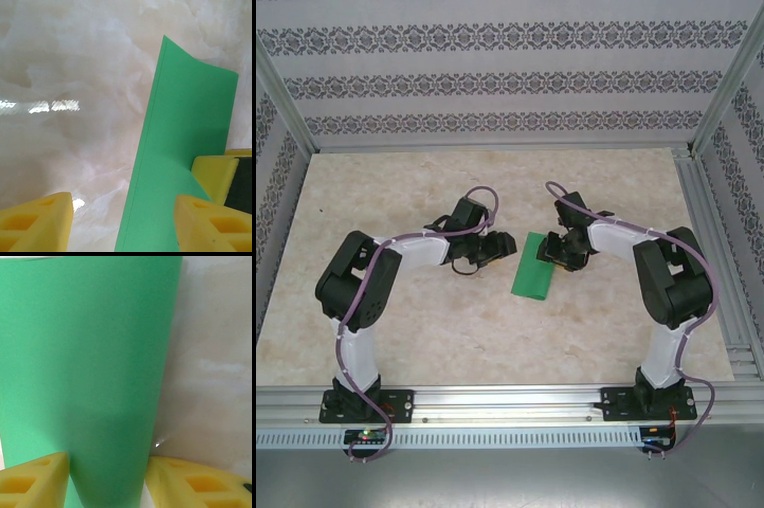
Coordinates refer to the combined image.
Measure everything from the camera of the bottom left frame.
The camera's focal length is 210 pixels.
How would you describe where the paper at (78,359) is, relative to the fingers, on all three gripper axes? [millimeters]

left: 13 / up: 45 / forward: 8

